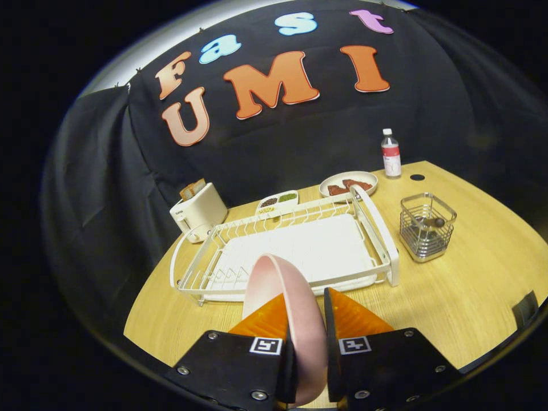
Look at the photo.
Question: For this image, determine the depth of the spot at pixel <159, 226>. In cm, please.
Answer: 87.0

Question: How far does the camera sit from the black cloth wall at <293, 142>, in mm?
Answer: 700

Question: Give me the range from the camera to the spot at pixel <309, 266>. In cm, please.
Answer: 32.8

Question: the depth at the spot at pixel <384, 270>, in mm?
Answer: 195

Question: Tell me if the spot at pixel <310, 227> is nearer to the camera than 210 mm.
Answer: no

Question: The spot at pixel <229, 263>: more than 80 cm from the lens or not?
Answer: no

